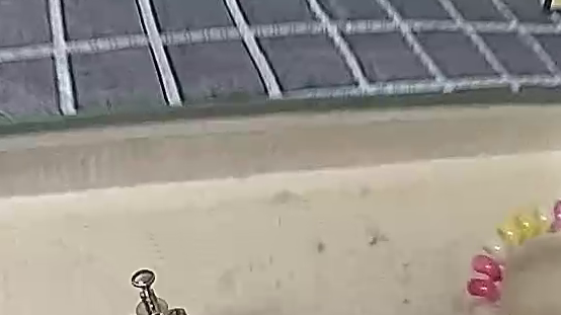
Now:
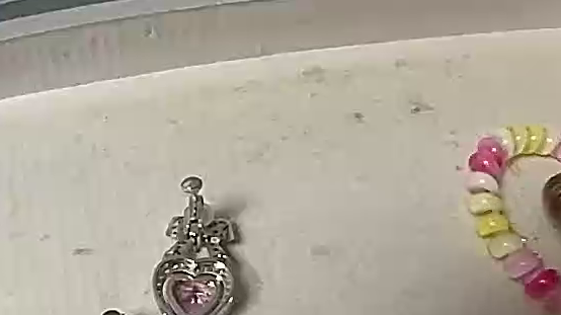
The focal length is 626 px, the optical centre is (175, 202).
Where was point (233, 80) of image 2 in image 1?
[210, 200]
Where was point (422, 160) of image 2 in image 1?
[375, 290]
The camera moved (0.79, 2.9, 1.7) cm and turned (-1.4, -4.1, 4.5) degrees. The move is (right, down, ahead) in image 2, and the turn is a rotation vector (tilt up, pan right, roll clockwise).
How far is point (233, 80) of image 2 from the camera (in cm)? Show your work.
Same point in image 1: (210, 200)
Lens distortion: small
Corrected for the turn = (210, 200) rotated by (1.4, 4.1, -4.5) degrees = (254, 180)
Parallax in y = 180 - 80 = 100 px
Pixels from centre = 180 - 202 = -22 px
Depth = (focal length * move down - pixels from centre * move ahead) / parallax = (626 * 2.9 - (-22) * 1.7) / 100 = (1815.4 - (-37.4)) / 100 = 1852.8 / 100 = 18.5 cm
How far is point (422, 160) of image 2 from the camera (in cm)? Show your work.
Same point in image 1: (375, 290)
Lens distortion: too large to triangulate
Depth by eye: about 16.3 cm
